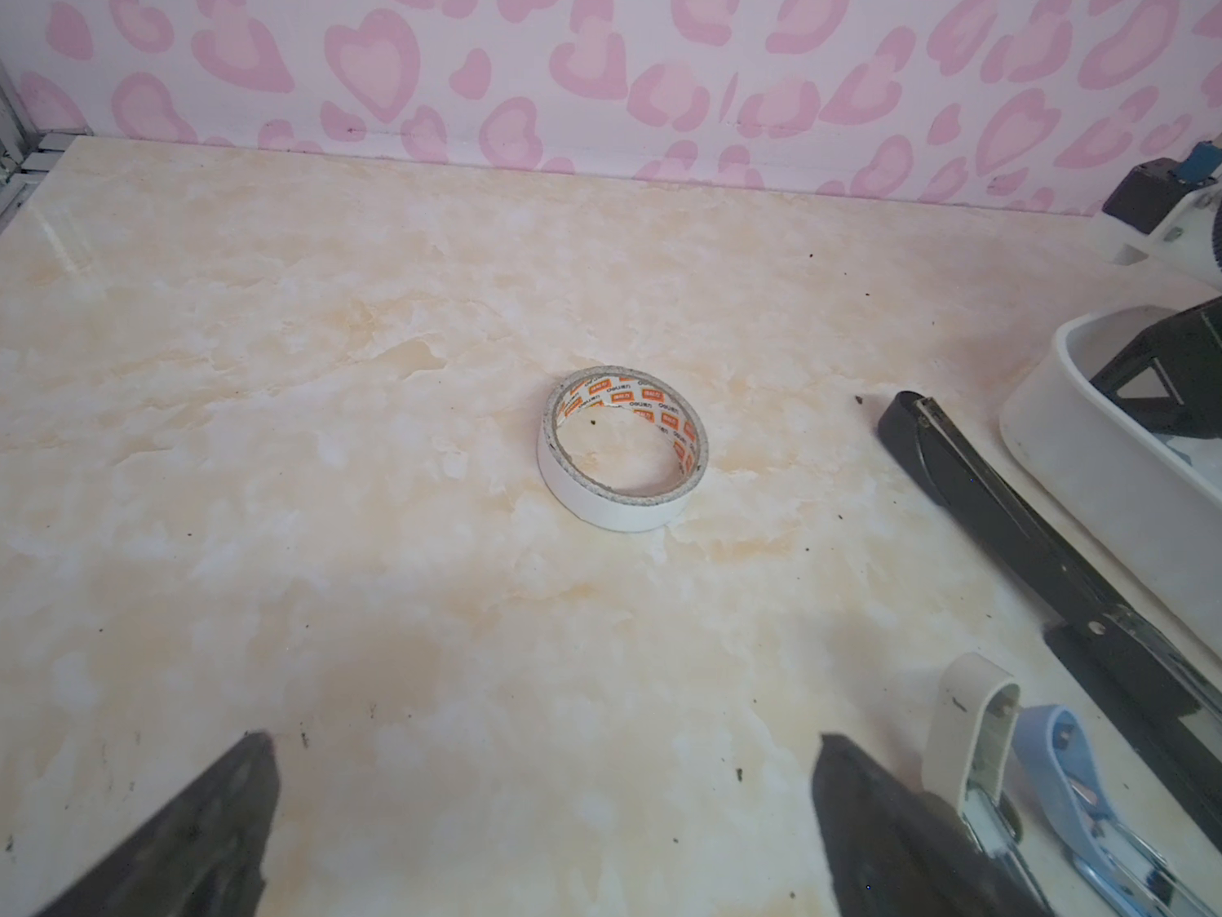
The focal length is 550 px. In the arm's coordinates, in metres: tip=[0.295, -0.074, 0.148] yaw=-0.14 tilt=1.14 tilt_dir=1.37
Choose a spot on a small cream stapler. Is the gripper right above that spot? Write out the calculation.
Small cream stapler: pixel (965, 727)
Going straight down, the gripper lands at: (485, 852)
Error right in the picture ≈ 0.169 m
Error up in the picture ≈ 0.030 m
Picture right, in the arm's axes = (cos(yaw), sin(yaw)) = (cos(-0.14), sin(-0.14)) = (0.990, -0.140)
Picture up, in the arm's axes = (-sin(yaw), cos(yaw)) = (0.140, 0.990)
Move = error right × picture right + error up × picture up = 0.169 × (0.990, -0.140) + 0.030 × (0.140, 0.990) = (0.172, 0.006) m
Target = tip + move = (0.295, -0.074) + (0.172, 0.006) = (0.467, -0.068) m
Distance to move = √(0.172² + 0.006²) = 0.172 m
Lined up (within 0.02 m)? 0.172 ≥ 0.02, so no
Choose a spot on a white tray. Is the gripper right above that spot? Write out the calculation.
White tray: pixel (1134, 507)
Going straight down, the gripper lands at: (485, 852)
Error right in the picture ≈ 0.342 m
Error up in the picture ≈ 0.140 m
Picture right, in the arm's axes = (cos(yaw), sin(yaw)) = (cos(-0.14), sin(-0.14)) = (0.990, -0.140)
Picture up, in the arm's axes = (-sin(yaw), cos(yaw)) = (0.140, 0.990)
Move = error right × picture right + error up × picture up = 0.342 × (0.990, -0.140) + 0.140 × (0.140, 0.990) = (0.358, 0.091) m
Target = tip + move = (0.295, -0.074) + (0.358, 0.091) = (0.653, 0.017) m
Distance to move = √(0.358² + 0.091²) = 0.369 m
Lined up (within 0.02 m)? 0.369 ≥ 0.02, so no
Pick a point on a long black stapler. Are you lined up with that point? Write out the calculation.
Long black stapler: pixel (1032, 539)
Going straight down, the gripper lands at: (485, 852)
Error right in the picture ≈ 0.278 m
Error up in the picture ≈ 0.123 m
Picture right, in the arm's axes = (cos(yaw), sin(yaw)) = (cos(-0.14), sin(-0.14)) = (0.990, -0.140)
Picture up, in the arm's axes = (-sin(yaw), cos(yaw)) = (0.140, 0.990)
Move = error right × picture right + error up × picture up = 0.278 × (0.990, -0.140) + 0.123 × (0.140, 0.990) = (0.292, 0.083) m
Target = tip + move = (0.295, -0.074) + (0.292, 0.083) = (0.587, 0.009) m
Distance to move = √(0.292² + 0.083²) = 0.304 m
Lined up (within 0.02 m)? 0.304 ≥ 0.02, so no
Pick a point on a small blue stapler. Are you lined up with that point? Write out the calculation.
Small blue stapler: pixel (1064, 777)
Going straight down, the gripper lands at: (485, 852)
Error right in the picture ≈ 0.218 m
Error up in the picture ≈ 0.018 m
Picture right, in the arm's axes = (cos(yaw), sin(yaw)) = (cos(-0.14), sin(-0.14)) = (0.990, -0.140)
Picture up, in the arm's axes = (-sin(yaw), cos(yaw)) = (0.140, 0.990)
Move = error right × picture right + error up × picture up = 0.218 × (0.990, -0.140) + 0.018 × (0.140, 0.990) = (0.218, -0.013) m
Target = tip + move = (0.295, -0.074) + (0.218, -0.013) = (0.513, -0.087) m
Distance to move = √(0.218² + (-0.013)²) = 0.218 m
Lined up (within 0.02 m)? 0.218 ≥ 0.02, so no
